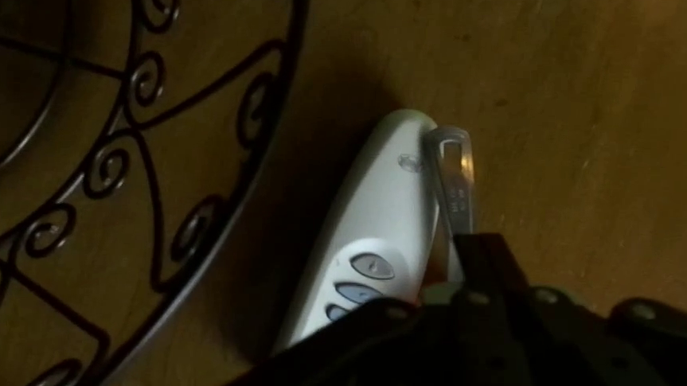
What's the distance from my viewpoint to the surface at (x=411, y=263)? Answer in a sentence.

The camera sees the surface at (x=411, y=263) at a depth of 249 mm.

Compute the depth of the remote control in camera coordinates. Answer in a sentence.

The remote control lies at roughly 243 mm from the camera.

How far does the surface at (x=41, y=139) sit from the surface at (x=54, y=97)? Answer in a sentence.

The actual distance between the surface at (x=54, y=97) and the surface at (x=41, y=139) is close to 17 mm.

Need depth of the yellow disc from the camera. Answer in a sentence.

I can't find the yellow disc in this picture.

